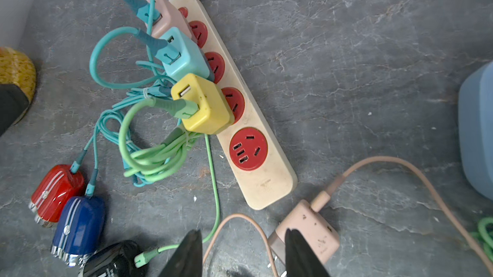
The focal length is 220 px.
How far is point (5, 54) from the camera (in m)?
0.359
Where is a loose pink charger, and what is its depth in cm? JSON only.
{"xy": [311, 225], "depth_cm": 17.0}
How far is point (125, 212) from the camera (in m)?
0.270
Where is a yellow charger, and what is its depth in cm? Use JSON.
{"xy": [205, 107], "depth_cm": 16.1}
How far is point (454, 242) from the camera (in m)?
0.160
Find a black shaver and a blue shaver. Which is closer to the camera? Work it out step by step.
Black shaver: pixel (111, 272), depth ≈ 22.4 cm
Blue shaver: pixel (80, 225), depth ≈ 25.4 cm
Compare the depths: 22.4 < 25.4
Closer: black shaver
